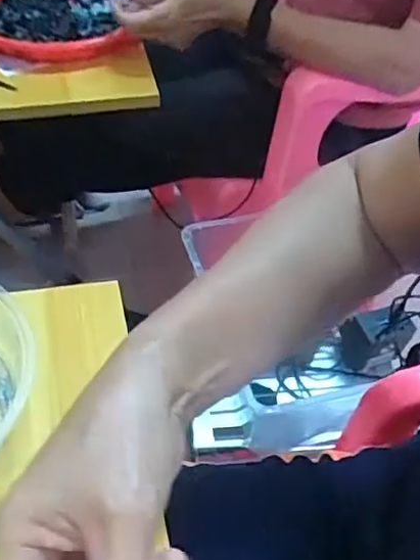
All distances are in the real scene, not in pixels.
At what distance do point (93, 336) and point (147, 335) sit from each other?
21.1 centimetres

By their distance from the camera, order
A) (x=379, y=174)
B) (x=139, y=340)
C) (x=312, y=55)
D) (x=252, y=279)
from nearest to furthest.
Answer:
1. (x=139, y=340)
2. (x=252, y=279)
3. (x=379, y=174)
4. (x=312, y=55)

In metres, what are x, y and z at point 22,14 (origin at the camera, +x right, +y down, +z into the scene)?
(-0.236, -0.329, 0.812)

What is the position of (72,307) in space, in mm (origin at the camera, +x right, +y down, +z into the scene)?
(-106, 22, 469)

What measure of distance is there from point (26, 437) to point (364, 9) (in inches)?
25.83

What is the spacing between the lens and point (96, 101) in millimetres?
735

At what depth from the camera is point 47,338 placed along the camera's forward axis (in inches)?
18.09

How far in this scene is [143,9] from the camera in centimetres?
73.3

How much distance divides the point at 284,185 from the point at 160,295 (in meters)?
0.420

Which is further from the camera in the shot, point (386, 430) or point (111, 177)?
point (111, 177)

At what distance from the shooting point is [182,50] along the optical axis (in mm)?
782

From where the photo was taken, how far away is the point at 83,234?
1180mm

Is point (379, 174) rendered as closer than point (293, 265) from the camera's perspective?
No

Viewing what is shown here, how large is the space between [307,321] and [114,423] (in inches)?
6.05

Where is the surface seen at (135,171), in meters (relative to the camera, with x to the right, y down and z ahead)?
(-0.116, -0.165, 0.974)

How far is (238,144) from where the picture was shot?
955mm

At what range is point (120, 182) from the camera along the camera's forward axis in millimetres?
993

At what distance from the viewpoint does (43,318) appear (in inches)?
18.08

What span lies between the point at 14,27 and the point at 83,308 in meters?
0.486

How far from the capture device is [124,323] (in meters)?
0.484

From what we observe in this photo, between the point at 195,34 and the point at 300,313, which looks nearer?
the point at 300,313

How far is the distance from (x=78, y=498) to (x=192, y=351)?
9.0 centimetres

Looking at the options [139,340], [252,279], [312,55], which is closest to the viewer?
[139,340]
